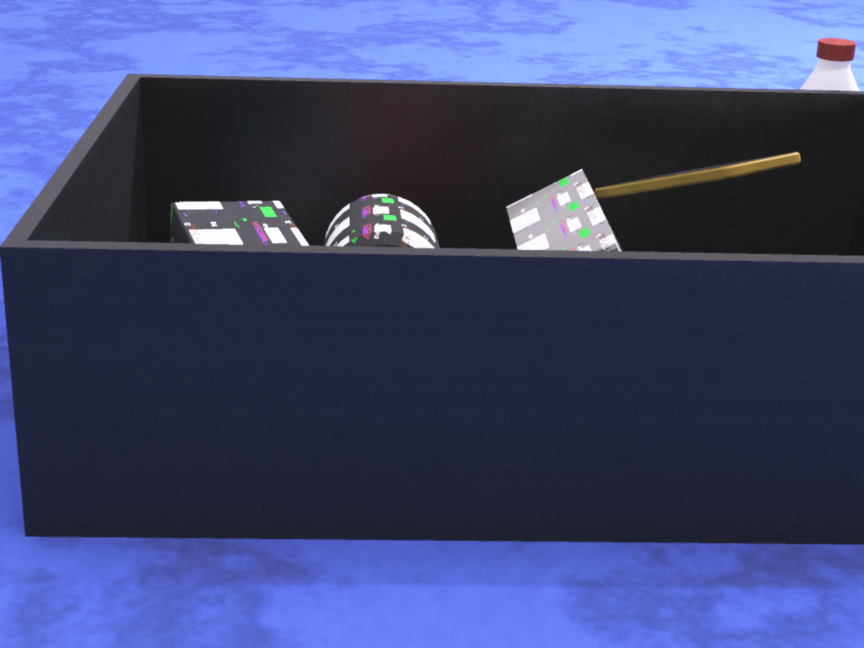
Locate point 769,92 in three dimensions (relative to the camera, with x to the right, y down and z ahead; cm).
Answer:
(26.2, -18.0, 110.3)

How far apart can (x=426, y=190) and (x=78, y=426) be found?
43.7 centimetres

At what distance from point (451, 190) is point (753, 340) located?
415mm

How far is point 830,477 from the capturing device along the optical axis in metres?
0.79

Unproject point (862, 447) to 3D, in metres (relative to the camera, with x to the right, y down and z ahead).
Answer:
(0.238, 0.068, 0.783)

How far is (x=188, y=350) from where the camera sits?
747 millimetres

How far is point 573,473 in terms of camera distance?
0.78 metres

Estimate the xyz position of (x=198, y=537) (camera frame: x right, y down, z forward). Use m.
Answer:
(-0.130, 0.119, 0.791)

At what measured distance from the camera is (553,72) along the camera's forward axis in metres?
1.93

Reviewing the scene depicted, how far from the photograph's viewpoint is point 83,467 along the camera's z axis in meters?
0.77

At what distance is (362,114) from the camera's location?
109.8 cm

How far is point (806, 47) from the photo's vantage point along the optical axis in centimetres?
214.5

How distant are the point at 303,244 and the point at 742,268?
0.29 meters

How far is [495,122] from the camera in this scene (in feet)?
3.62

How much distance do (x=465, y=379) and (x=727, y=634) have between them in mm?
188

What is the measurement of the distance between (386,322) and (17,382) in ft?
0.65

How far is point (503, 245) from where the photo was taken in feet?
3.75

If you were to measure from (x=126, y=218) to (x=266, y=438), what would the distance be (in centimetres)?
32.6
